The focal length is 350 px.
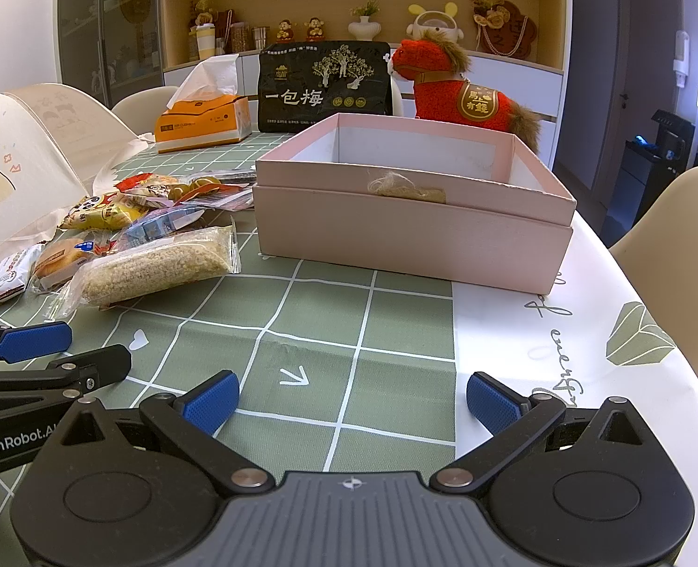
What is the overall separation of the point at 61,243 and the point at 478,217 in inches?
13.03

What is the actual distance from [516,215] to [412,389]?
120mm

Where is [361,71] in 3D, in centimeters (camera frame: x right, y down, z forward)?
(1.9, -33.6, 48.0)

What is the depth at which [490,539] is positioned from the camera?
0.04 meters

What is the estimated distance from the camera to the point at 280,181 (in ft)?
0.69

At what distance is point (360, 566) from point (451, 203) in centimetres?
19.1

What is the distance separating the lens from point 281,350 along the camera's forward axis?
17.1cm

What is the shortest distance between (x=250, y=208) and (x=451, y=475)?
11.29 inches

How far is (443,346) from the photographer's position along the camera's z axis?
0.569ft

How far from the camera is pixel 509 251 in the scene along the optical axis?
0.660 feet

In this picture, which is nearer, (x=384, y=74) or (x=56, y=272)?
(x=56, y=272)

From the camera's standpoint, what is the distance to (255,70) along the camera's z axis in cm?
118.6

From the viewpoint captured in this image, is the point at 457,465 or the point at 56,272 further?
the point at 56,272

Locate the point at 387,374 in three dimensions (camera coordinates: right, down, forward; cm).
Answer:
(1.8, 4.3, 16.0)

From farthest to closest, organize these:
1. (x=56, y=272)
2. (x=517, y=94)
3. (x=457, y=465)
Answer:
(x=517, y=94) → (x=56, y=272) → (x=457, y=465)

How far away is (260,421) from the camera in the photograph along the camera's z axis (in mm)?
137

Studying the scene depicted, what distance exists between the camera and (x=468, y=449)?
127 millimetres

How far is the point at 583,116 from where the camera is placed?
231.2 centimetres

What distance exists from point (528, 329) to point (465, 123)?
33.7 cm

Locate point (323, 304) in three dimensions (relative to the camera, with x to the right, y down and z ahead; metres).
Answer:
(-0.015, 0.012, 0.200)

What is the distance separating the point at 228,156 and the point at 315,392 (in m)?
0.41

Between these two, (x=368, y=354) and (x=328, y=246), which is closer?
(x=368, y=354)

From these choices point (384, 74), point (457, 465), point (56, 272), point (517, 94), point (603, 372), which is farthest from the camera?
point (517, 94)
